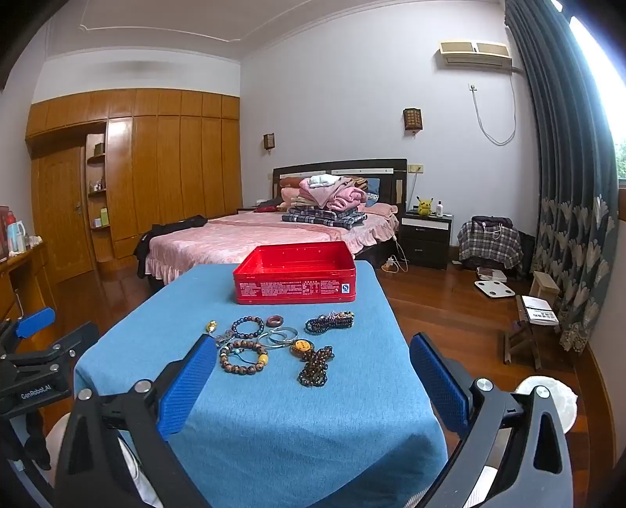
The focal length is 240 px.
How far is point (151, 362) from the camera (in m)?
0.28
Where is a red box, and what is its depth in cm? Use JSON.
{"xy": [313, 263], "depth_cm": 66.7}
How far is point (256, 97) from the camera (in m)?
3.12
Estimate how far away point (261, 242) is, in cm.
118.5
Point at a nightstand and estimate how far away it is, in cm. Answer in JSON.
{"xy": [425, 235], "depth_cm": 196.5}
